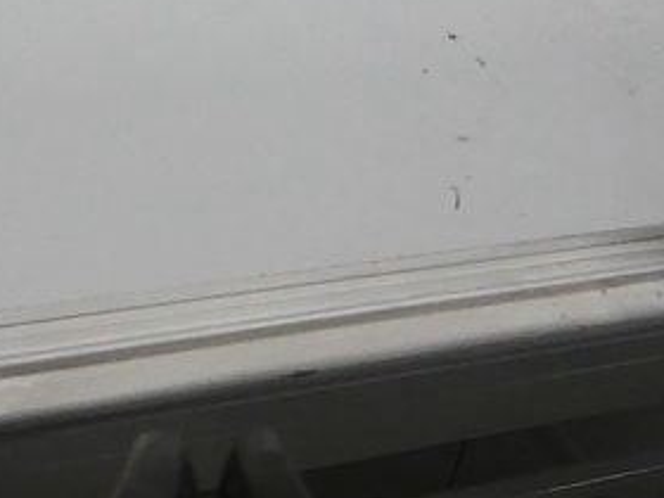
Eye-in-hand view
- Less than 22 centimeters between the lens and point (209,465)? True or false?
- True
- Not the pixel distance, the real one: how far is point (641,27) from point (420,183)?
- Around 6 centimeters
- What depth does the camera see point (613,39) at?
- Around 23 centimeters
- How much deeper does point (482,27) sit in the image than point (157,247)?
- Around 3 centimeters
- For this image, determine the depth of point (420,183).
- Around 21 centimeters
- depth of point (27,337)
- Around 18 centimeters
